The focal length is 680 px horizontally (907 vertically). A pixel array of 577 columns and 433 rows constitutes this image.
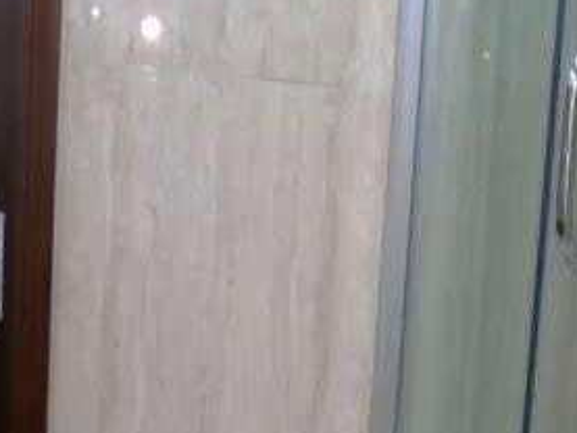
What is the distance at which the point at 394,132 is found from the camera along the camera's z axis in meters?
1.113

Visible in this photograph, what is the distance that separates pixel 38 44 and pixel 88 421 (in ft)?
1.437

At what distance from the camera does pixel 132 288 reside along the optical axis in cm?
102.9

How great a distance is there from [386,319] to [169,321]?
0.345m

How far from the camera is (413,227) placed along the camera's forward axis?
1.088m

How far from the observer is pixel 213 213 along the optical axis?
1.059 metres

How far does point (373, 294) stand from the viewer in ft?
3.645

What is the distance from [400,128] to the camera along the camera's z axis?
3.614 ft

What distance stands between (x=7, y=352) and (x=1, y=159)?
9.60 inches

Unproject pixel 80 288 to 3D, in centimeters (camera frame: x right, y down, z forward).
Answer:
(-32.3, 8.2, 101.2)

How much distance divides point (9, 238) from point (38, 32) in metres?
0.262

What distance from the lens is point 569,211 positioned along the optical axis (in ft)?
2.248

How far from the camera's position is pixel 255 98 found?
1.077 meters

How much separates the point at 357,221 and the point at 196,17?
13.72 inches

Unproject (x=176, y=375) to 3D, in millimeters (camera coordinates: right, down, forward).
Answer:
(-178, 188, 1041)

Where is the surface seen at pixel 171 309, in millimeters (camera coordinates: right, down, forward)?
(-184, 109, 1042)

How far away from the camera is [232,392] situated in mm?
1059

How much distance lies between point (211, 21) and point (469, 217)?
1.533ft
